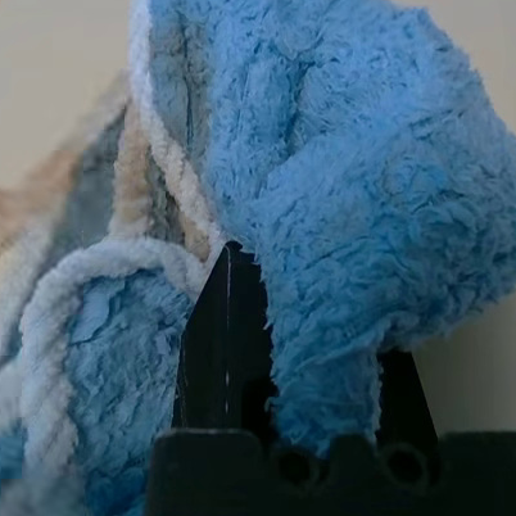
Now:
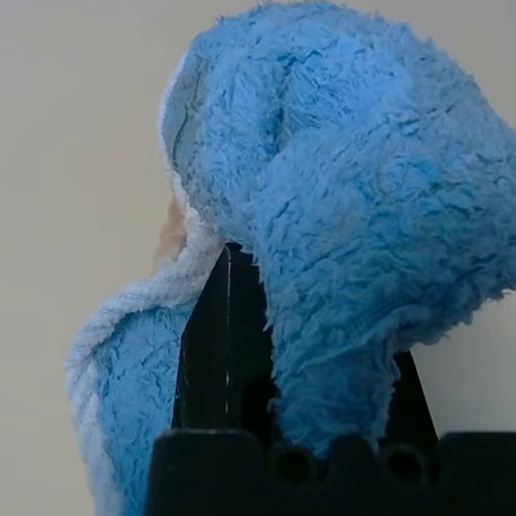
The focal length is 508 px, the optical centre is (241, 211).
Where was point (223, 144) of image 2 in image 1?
moved
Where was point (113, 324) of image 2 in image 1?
moved
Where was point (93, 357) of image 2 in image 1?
moved
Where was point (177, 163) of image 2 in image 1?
moved
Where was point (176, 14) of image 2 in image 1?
out of view
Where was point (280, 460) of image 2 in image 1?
on the gripper
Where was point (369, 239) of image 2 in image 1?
moved
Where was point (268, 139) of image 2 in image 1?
moved
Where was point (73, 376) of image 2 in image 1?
moved
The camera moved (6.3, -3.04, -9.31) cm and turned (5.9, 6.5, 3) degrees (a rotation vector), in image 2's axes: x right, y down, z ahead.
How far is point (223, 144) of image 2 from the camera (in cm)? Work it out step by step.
Same point in image 1: it moved, so can't triangulate
Depth ≈ 10.1 cm
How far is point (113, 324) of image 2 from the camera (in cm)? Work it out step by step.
Same point in image 1: it moved, so can't triangulate
Depth ≈ 11.7 cm
